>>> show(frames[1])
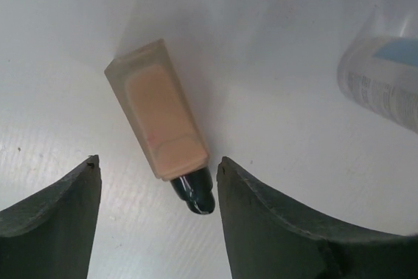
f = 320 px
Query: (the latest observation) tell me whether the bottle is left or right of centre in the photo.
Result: left
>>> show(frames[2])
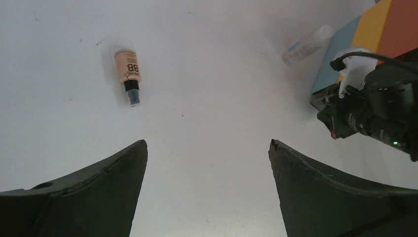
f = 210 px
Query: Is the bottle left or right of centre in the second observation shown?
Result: right
